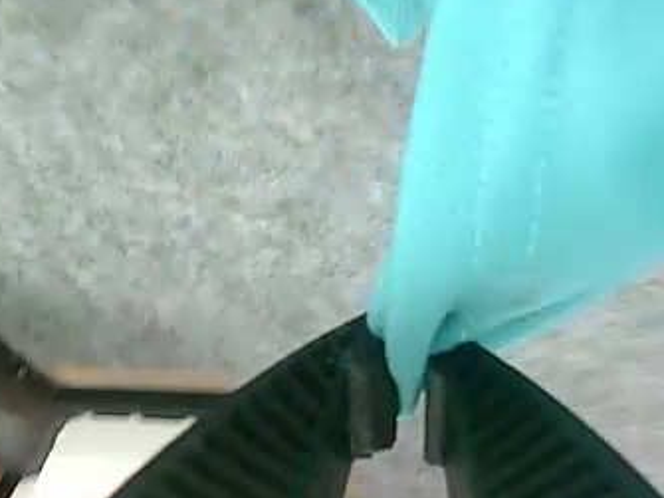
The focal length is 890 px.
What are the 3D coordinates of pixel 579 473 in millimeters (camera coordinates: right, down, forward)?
(28, 25, 100)

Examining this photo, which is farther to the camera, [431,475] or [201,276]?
[431,475]

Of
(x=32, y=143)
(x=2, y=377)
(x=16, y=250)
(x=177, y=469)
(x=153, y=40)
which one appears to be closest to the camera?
(x=177, y=469)

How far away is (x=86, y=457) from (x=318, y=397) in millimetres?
153

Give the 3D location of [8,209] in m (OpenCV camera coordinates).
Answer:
(-0.073, -0.009, 0.219)

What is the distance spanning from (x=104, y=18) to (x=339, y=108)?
0.157 feet

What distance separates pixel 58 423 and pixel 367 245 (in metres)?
0.114

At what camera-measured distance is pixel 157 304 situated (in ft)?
0.757

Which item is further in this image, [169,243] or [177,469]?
[169,243]

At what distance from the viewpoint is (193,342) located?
0.780 feet

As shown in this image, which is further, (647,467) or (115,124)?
(647,467)

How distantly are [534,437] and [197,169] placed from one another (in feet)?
0.373

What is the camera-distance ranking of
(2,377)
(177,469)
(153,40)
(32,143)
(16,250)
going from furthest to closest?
(2,377) > (16,250) > (32,143) > (153,40) > (177,469)

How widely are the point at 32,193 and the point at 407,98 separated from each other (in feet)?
0.301

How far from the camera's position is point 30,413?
0.266m

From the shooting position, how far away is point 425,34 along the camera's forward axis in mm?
165

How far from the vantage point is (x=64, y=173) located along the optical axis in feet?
0.684

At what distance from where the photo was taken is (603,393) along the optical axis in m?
0.219

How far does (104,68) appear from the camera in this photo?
18.7 centimetres

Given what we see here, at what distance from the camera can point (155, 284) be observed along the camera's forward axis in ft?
0.743

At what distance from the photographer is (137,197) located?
209 millimetres

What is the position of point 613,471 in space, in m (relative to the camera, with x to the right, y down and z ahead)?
(0.031, 0.025, 0.098)

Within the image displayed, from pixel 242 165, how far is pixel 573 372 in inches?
3.70
